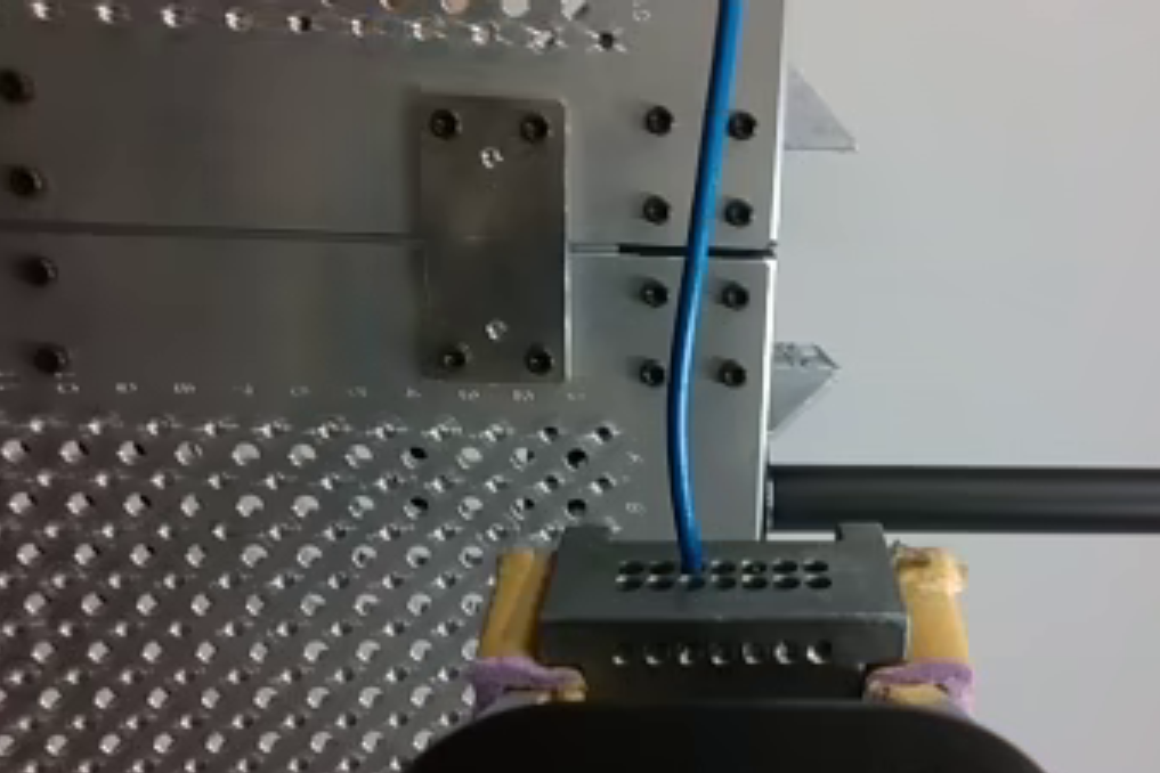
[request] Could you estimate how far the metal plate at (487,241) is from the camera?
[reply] Roughly 36.7 cm
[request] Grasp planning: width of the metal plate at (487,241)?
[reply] Roughly 5.3 cm
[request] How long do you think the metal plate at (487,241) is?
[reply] Roughly 9.9 cm
